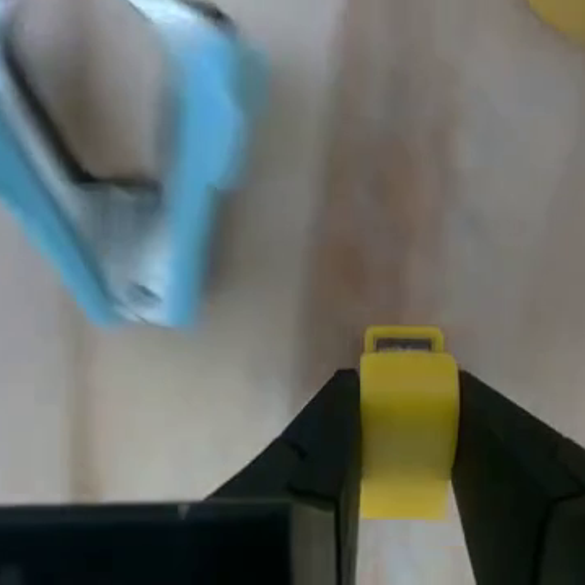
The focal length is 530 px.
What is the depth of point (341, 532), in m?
0.07
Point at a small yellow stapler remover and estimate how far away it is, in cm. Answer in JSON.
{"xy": [408, 426], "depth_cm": 9.0}
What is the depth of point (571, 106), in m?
0.10
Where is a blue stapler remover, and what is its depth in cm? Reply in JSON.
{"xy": [105, 162], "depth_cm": 9.7}
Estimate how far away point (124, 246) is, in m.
0.09
